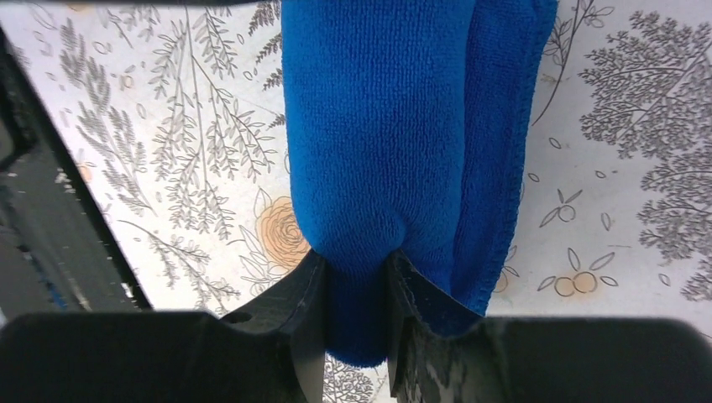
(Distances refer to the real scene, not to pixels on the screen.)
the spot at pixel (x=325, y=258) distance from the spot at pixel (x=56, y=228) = 0.212 metres
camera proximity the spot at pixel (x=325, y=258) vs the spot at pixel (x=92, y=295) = the spot at pixel (x=325, y=258)
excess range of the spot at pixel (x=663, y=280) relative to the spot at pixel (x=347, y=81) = 0.043 metres
